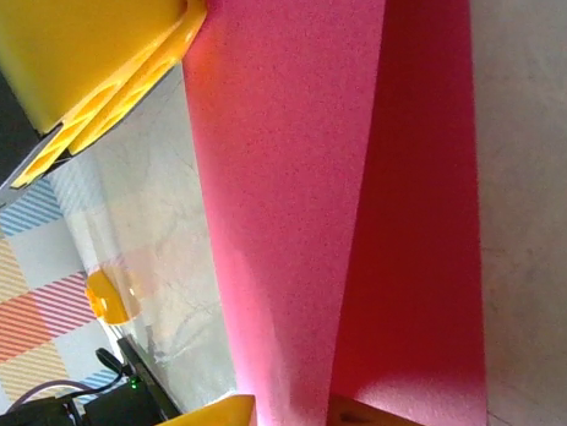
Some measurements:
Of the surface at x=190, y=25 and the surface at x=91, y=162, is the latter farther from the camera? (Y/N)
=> Y
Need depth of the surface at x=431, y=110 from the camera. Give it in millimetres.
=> 72mm
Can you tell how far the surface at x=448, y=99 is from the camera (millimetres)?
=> 69mm
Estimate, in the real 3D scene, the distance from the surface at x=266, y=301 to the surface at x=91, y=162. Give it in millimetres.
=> 241mm
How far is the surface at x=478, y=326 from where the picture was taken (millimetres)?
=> 79mm
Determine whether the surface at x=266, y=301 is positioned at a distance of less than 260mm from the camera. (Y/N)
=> Y
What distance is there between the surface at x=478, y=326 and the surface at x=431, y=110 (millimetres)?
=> 36mm
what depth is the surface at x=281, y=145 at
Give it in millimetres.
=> 97mm
